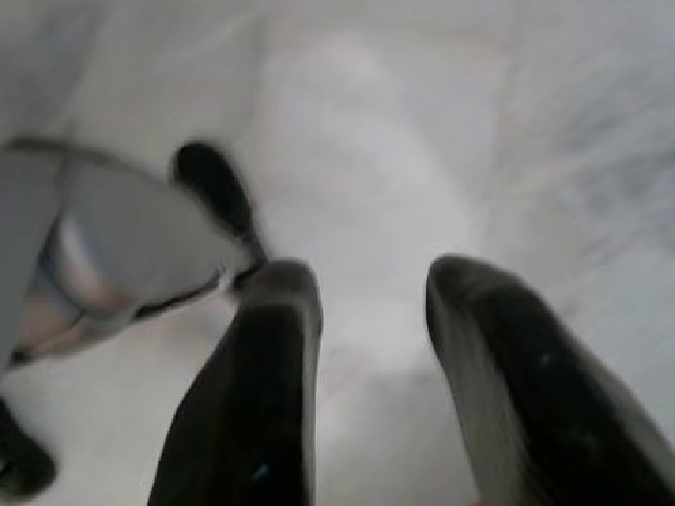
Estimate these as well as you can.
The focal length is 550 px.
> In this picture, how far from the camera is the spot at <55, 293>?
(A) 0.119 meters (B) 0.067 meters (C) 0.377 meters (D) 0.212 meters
D
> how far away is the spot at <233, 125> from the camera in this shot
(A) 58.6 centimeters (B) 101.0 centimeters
A
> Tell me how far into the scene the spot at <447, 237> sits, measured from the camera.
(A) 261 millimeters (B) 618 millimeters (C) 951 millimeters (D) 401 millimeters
B
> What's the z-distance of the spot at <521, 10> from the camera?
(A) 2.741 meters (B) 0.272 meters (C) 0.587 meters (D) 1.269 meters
C
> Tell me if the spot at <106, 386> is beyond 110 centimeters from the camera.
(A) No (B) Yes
A
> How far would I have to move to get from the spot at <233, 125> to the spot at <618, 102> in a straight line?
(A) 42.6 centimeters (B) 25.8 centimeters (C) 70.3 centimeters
A
